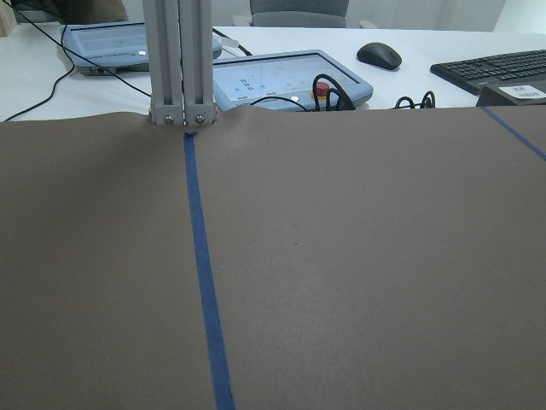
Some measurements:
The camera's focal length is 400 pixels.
Which is farther away in this picture, the surface at (302,110) or the surface at (421,156)?
The surface at (302,110)
Give the 3D distance separating the surface at (302,110) and the surface at (101,83). Measure in inches.
14.2 in
What's the camera's distance to the surface at (101,83) (inches)?
27.5 in
